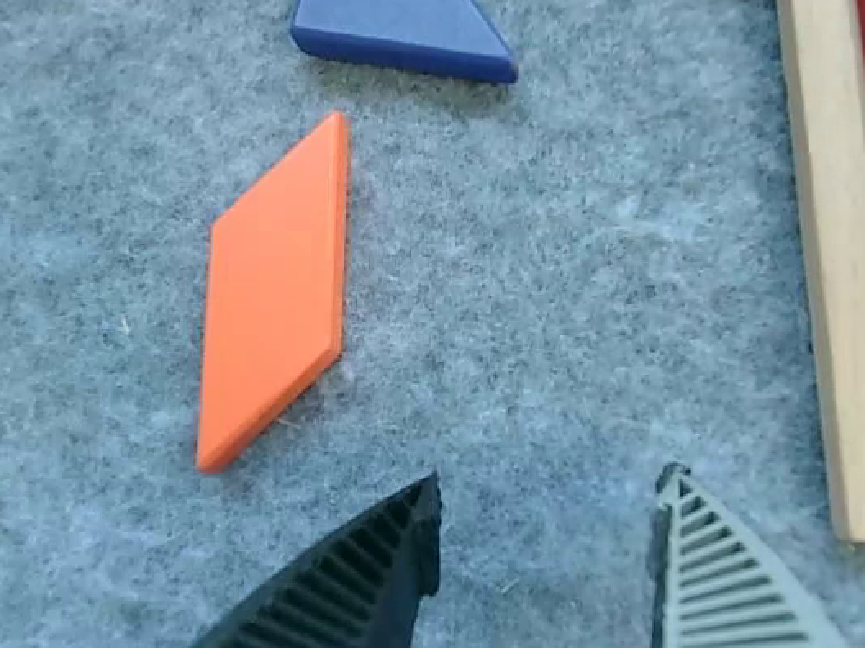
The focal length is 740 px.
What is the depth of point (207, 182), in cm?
15.4
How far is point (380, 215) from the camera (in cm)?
14.9
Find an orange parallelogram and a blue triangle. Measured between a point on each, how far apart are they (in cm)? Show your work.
Orange parallelogram: at (277, 244), depth ≈ 14.2 cm
Blue triangle: at (433, 35), depth ≈ 14.3 cm
Gap across the image ≈ 5.0 cm
Depth gap = 14.3 - 14.2 = 0.1 cm
Distance = √(gap across the image² + depth gap²) = √(5.0² + 0.1²) = 5.0 cm
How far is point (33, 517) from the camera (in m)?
0.15
